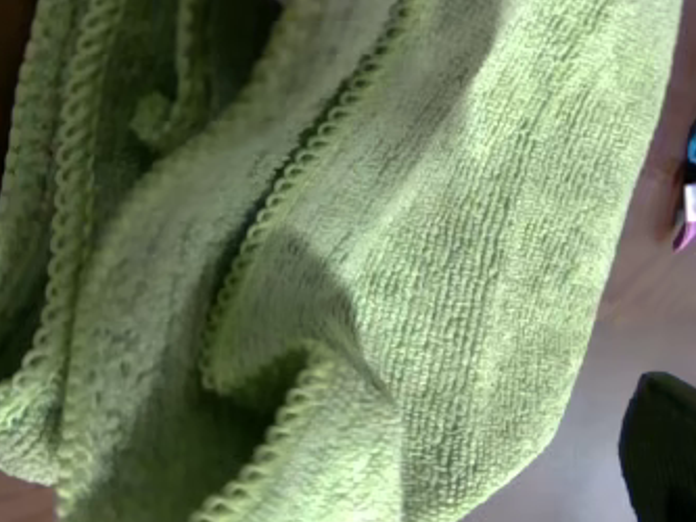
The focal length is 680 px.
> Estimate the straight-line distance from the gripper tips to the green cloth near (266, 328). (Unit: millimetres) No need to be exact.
11mm
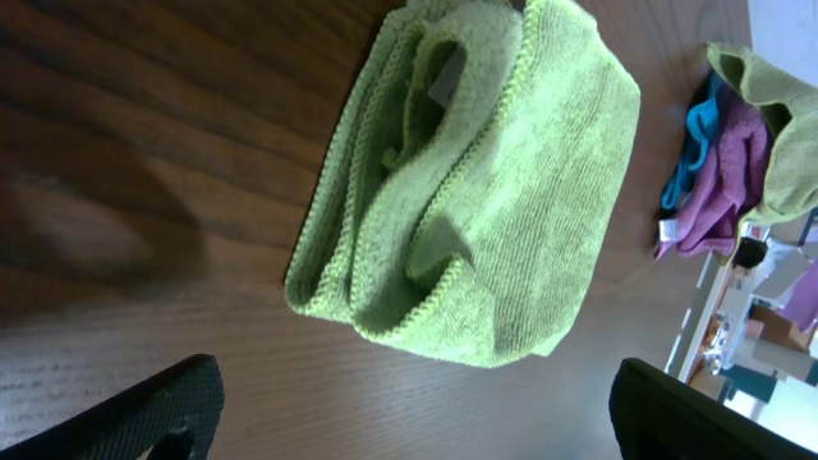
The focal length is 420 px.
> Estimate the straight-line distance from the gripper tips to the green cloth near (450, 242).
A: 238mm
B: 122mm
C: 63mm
C
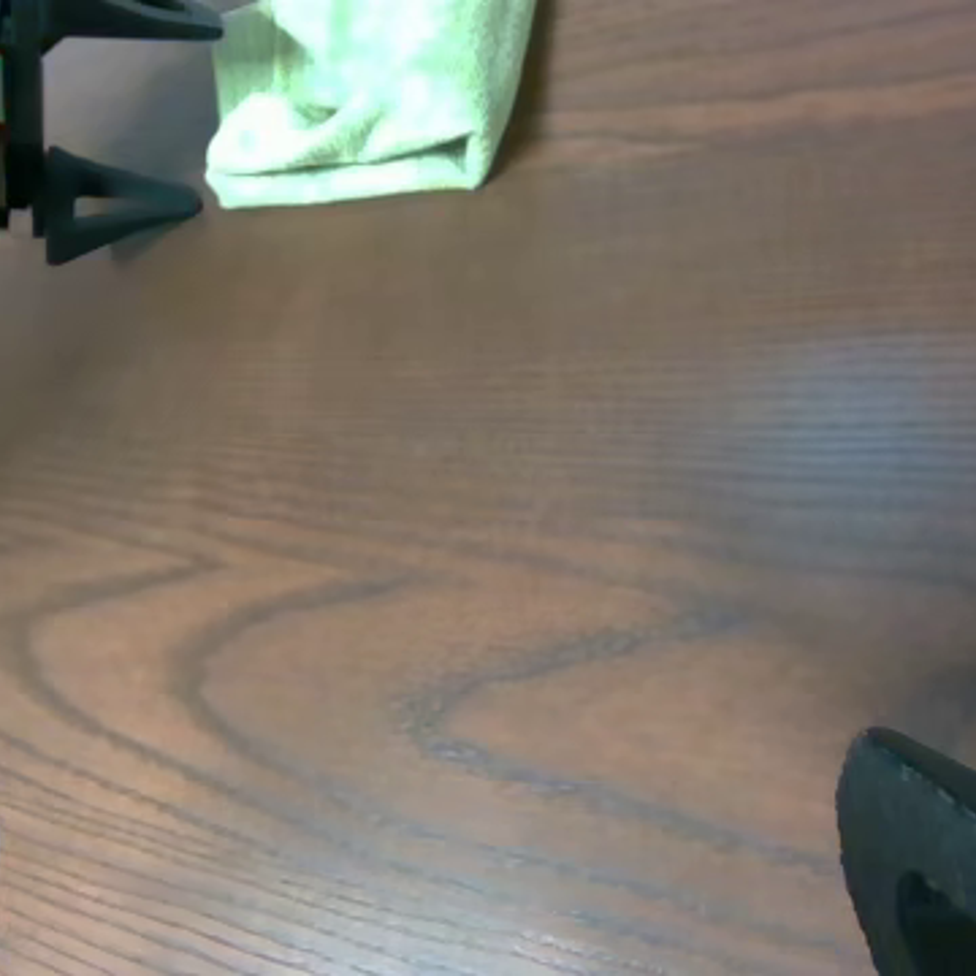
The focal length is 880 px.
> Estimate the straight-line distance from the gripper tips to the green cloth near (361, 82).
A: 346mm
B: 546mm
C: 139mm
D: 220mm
A
